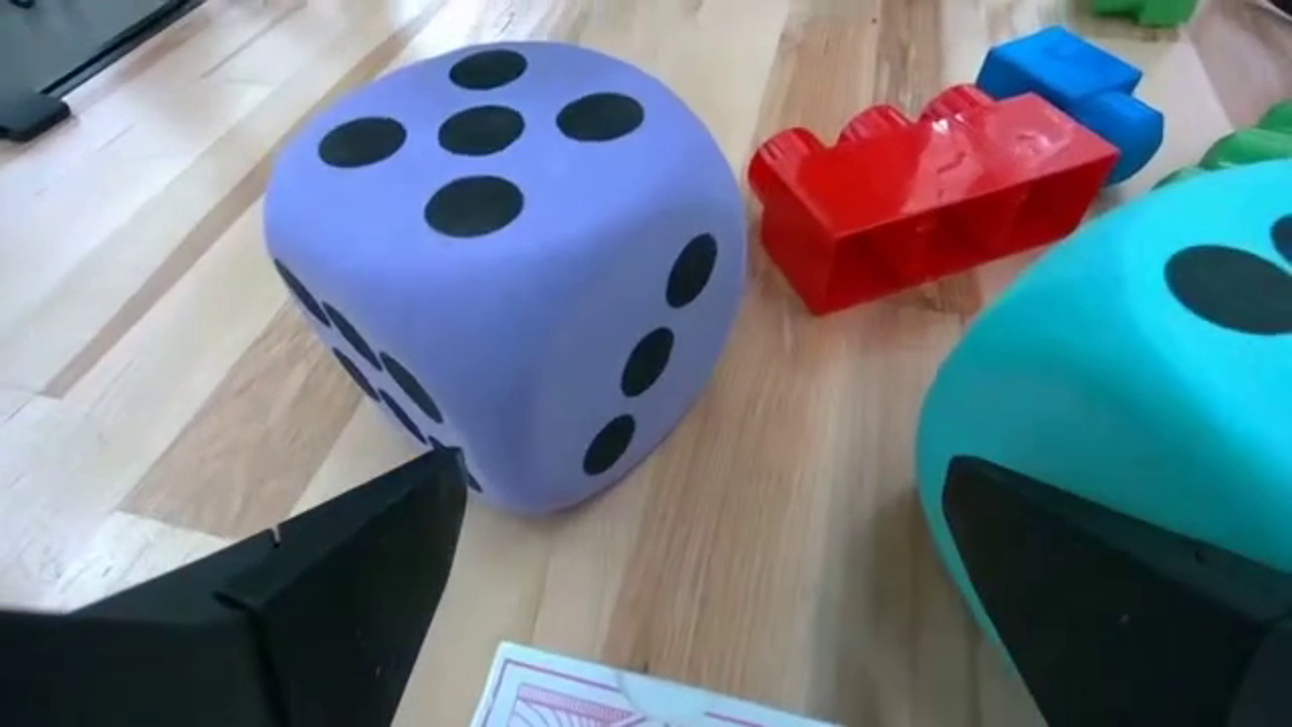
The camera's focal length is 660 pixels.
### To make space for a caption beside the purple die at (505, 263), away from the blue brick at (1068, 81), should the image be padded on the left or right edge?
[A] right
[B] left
B

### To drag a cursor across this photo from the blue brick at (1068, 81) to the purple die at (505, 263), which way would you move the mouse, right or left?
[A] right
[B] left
B

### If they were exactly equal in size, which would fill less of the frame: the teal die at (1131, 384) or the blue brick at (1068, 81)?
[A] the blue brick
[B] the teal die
A

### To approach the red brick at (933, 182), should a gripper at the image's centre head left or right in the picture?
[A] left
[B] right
B

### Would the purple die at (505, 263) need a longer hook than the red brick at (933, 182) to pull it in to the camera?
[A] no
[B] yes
A

